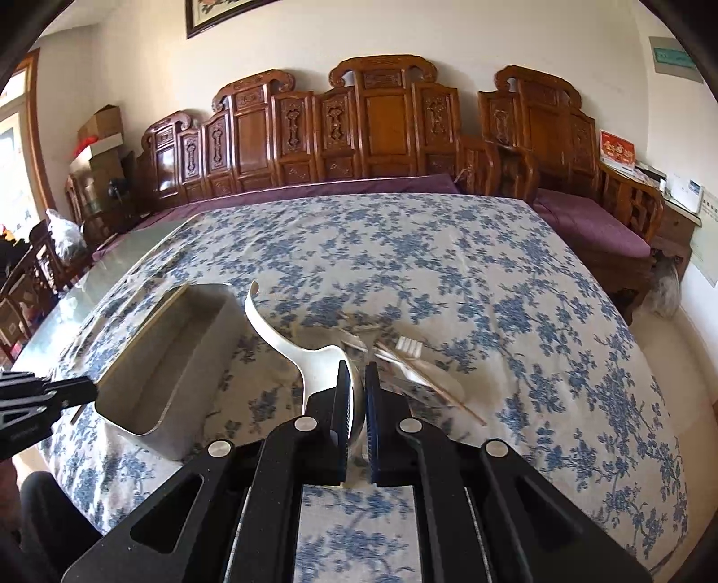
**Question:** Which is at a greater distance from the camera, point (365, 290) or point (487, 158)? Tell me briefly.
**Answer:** I'd go with point (487, 158).

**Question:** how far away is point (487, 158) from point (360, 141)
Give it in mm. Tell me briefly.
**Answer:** Straight line: 686 mm.

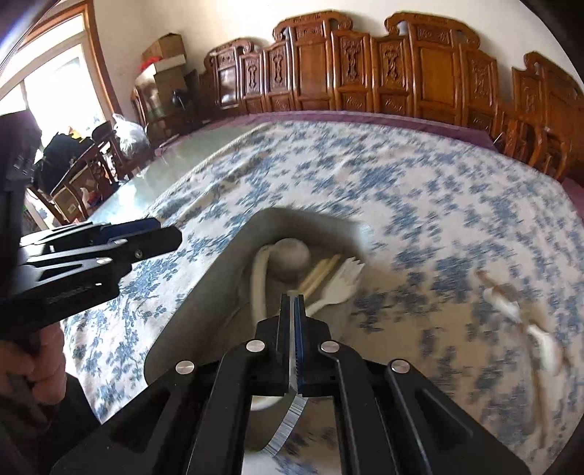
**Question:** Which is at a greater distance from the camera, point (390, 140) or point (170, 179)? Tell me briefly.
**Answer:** I'd go with point (170, 179).

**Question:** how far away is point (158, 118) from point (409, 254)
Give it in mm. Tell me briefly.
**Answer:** Straight line: 1889 mm.

